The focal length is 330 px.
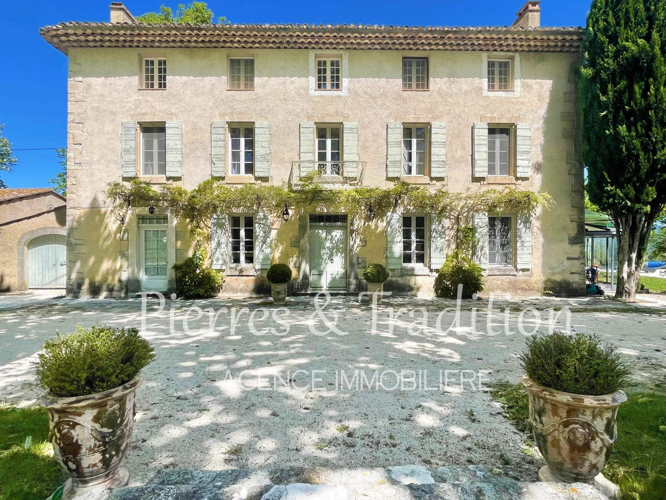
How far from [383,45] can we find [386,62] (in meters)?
0.45

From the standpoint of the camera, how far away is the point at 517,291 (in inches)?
375

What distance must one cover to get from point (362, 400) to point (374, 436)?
0.60 meters

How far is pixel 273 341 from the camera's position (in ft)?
16.6

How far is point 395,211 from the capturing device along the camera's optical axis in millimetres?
9445

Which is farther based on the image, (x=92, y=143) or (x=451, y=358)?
(x=92, y=143)

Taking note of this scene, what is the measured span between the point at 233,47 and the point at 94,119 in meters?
4.49

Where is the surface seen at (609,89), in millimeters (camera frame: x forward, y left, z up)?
(8109, -6832, 3967)

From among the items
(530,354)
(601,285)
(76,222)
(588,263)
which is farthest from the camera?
(588,263)

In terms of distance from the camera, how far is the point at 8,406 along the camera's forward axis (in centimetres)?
300

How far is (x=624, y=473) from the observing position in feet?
6.68

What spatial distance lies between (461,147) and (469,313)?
4.98m

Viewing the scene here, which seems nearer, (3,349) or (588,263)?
(3,349)

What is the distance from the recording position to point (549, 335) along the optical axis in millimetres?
2221

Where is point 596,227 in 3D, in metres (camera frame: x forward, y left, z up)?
(10.62, -8.53, 0.71)

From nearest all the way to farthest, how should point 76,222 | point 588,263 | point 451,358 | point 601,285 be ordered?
point 451,358 < point 76,222 < point 601,285 < point 588,263

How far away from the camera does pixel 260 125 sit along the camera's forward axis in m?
9.39

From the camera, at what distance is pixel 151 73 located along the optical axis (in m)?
9.70

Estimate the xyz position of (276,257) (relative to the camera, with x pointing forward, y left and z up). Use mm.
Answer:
(9492, 1621, -226)

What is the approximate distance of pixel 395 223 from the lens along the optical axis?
31.0 ft

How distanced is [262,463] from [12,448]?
1.79 m

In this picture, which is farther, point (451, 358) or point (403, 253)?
point (403, 253)

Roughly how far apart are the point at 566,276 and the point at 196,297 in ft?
34.9
